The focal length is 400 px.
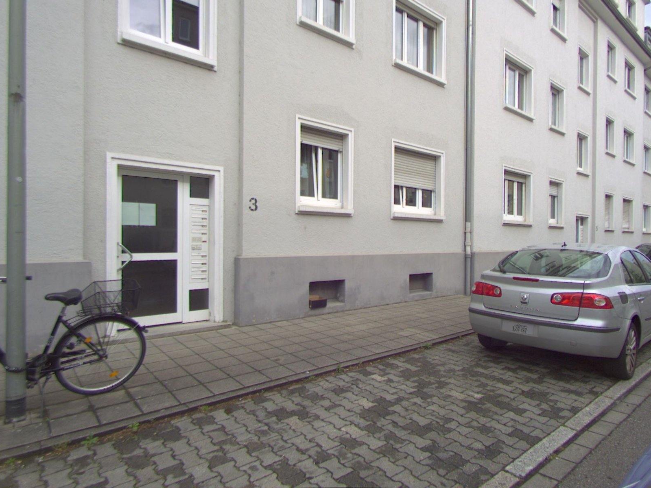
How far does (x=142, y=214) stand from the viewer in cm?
573

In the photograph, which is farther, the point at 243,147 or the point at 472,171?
the point at 472,171

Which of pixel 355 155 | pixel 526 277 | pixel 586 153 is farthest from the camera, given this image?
pixel 586 153

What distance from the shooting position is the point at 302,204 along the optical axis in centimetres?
692

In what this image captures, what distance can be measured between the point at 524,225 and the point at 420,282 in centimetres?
452

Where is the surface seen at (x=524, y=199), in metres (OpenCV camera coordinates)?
(6.14, -1.33, 12.18)

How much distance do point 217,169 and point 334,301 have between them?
10.1 feet

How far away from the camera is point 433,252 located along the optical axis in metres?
9.08

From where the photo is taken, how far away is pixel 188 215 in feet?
19.9

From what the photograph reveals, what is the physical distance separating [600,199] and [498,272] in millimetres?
14054

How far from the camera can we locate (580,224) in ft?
49.4

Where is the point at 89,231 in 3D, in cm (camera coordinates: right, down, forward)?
(-292, -15, 516)

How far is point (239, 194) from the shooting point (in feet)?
20.8

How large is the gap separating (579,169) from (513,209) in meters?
4.98

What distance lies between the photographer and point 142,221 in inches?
226

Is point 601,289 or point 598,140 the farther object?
point 598,140

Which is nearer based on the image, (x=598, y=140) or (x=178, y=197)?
(x=178, y=197)

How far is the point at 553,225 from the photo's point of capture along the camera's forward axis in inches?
502

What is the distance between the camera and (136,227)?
5.68m

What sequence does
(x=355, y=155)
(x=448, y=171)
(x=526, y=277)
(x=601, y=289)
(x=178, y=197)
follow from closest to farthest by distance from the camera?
(x=601, y=289)
(x=526, y=277)
(x=178, y=197)
(x=355, y=155)
(x=448, y=171)

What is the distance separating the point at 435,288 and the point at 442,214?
166cm

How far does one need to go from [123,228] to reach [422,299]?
234 inches

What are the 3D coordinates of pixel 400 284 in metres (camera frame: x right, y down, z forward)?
(1.56, 0.82, 8.38)
